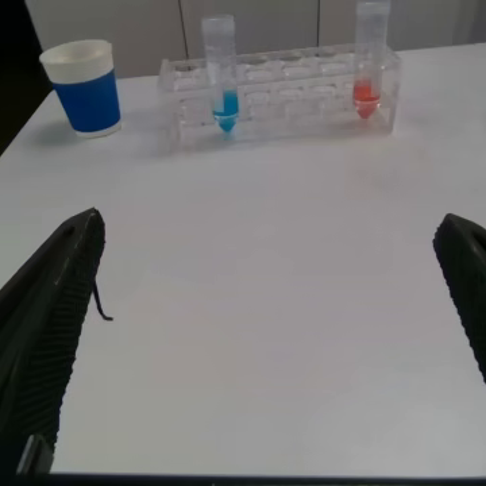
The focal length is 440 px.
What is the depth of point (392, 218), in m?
0.352
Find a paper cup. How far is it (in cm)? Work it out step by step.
Location: (81, 74)
Edge pixels: (74, 42), (86, 136)
Size in pixels = √((86 − 74)² + (136 − 42)²) = 95 px
Actual size ≈ 10.5 cm
Distance = focal length × actual size / size in pixels = 440 × 10.5 / 95 = 48.6 cm
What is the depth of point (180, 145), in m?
0.469
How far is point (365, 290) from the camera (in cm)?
29.6
